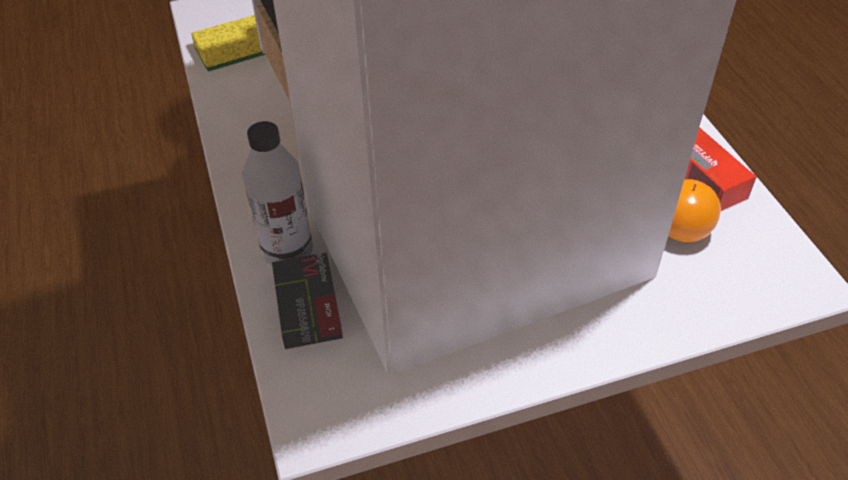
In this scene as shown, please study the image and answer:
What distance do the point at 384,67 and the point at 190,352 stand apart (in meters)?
1.149

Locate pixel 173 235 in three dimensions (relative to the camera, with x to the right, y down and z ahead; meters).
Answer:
(-0.522, -0.009, 1.784)

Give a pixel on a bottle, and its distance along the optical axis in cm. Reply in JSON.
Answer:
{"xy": [276, 196], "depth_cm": 83.9}

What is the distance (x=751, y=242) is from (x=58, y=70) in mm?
1836

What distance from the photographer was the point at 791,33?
221.8 cm

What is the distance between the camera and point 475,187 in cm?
68.2

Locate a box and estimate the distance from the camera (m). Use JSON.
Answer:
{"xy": [306, 301], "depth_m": 0.859}

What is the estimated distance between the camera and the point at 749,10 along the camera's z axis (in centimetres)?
229.1

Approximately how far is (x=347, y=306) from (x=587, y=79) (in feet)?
1.193

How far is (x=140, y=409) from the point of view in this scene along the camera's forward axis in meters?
1.507

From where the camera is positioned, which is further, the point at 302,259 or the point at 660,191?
the point at 302,259

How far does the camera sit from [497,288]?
2.608 ft

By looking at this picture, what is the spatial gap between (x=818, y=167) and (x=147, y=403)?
1.476m

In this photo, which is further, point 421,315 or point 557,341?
point 557,341

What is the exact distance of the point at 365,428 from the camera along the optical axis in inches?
31.02

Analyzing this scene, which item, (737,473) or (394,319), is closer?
(394,319)

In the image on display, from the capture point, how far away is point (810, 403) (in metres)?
1.490

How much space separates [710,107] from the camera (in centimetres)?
202.6

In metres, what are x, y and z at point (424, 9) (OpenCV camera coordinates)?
(0.000, -0.146, 0.542)
